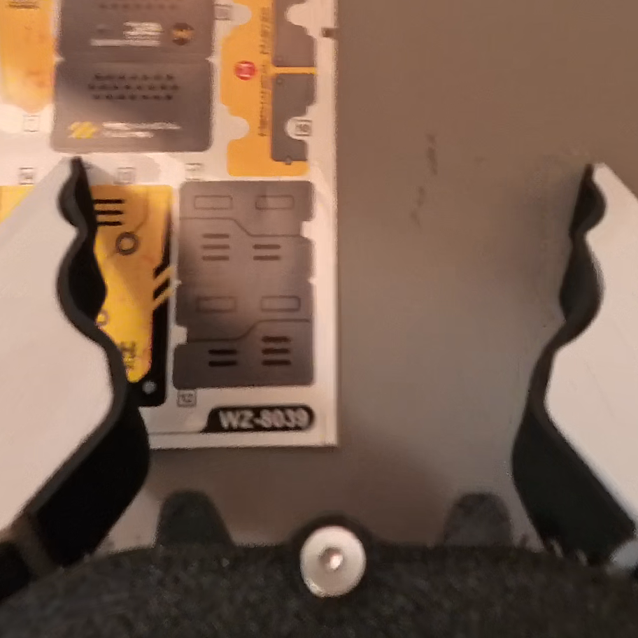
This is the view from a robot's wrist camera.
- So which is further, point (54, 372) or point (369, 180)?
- point (369, 180)
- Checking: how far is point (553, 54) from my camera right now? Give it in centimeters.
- 14.2 centimetres
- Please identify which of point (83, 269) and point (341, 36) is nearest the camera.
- point (83, 269)
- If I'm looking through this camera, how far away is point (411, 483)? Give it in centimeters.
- 14.9 centimetres
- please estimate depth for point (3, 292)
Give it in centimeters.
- 9.1 centimetres
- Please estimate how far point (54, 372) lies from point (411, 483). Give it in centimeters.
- 9.6 centimetres
